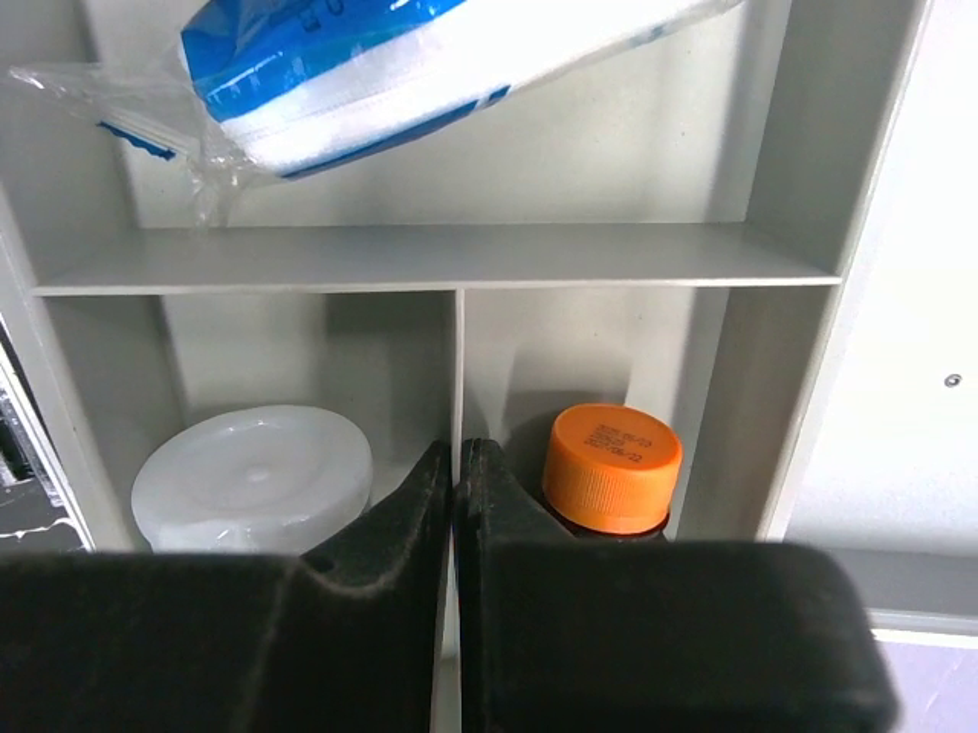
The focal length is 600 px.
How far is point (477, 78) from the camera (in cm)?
8.6
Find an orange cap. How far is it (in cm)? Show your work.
Pixel: (613, 458)
Edges: (548, 455), (676, 483)
Span in the image = √((676 - 548)² + (483 - 455)²) = 131 px
Actual span ≈ 3.0 cm
Depth = focal length × actual span / span in the image = 600 × 3.0 / 131 = 13.7 cm
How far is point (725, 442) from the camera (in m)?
0.161
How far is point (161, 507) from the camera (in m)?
0.115
